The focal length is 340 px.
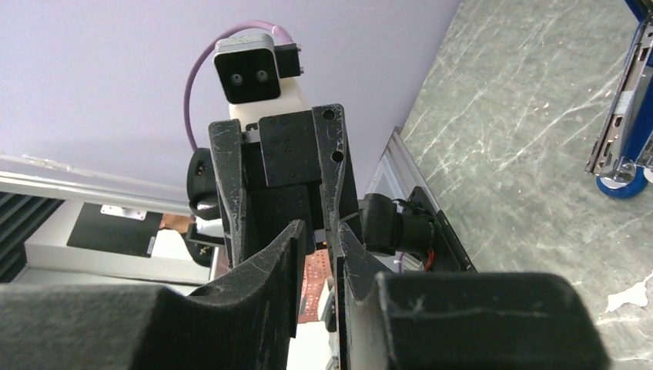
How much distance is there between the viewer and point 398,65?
0.66 m

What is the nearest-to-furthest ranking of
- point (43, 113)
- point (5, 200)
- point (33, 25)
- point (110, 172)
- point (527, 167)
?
point (527, 167), point (33, 25), point (43, 113), point (110, 172), point (5, 200)

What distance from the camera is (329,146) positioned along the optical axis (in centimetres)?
21.7

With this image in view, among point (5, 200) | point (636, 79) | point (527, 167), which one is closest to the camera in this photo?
point (636, 79)

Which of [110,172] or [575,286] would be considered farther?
[110,172]

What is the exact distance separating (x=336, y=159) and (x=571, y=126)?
0.28 metres

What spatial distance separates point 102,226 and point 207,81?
0.54m

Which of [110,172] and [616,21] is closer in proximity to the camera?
[616,21]

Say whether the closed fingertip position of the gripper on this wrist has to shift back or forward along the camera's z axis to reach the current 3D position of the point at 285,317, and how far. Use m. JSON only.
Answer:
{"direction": "back", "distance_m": 0.054}

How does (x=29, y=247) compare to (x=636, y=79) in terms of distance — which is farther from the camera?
(x=29, y=247)

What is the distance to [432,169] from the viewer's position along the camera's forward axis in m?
0.59

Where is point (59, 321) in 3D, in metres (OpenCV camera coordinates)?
(-0.026, 0.013, 0.031)

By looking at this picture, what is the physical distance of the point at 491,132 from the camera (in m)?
0.46

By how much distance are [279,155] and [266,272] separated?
6.13 inches

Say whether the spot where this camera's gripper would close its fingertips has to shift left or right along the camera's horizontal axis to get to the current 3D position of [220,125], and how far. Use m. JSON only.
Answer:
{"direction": "left", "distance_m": 0.069}

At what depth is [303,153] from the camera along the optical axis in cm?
23.3

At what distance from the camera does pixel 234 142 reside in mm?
219

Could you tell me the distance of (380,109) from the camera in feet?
2.35

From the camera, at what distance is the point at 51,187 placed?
27.25 inches

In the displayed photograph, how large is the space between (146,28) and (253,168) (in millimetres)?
502

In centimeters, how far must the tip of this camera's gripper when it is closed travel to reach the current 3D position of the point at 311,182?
8.8

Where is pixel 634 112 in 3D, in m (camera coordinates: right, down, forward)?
(0.245, -0.058, 0.268)

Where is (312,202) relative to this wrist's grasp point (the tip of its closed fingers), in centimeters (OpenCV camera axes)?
(-0.9, -0.5, 8.7)

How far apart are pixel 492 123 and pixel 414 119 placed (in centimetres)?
23.7

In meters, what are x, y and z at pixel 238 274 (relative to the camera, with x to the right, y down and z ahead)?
(-0.024, 0.023, 0.083)

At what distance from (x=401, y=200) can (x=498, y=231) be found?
16.6cm

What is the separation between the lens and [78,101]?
24.81 inches
